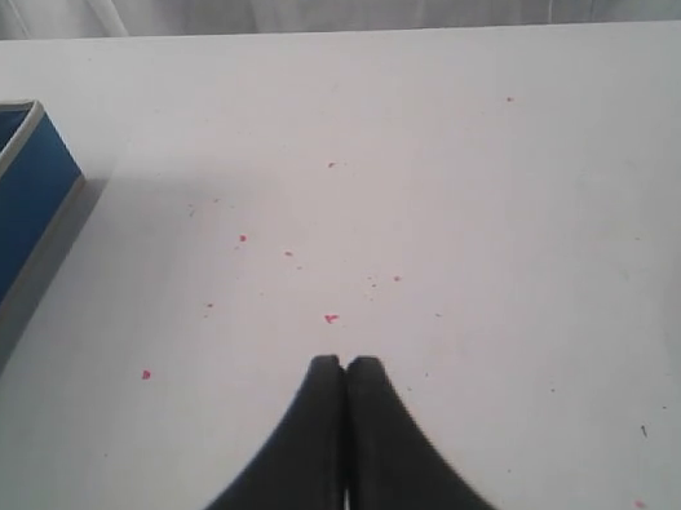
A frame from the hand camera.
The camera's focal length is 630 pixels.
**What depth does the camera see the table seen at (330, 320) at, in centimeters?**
Approx. 46.9 cm

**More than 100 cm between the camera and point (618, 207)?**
No

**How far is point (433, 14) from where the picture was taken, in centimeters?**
Approx. 79.9 cm

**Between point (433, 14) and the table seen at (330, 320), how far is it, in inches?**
Approx. 19.6 in

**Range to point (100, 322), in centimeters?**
Approx. 49.2 cm

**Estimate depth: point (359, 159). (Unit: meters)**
Approx. 0.588 m

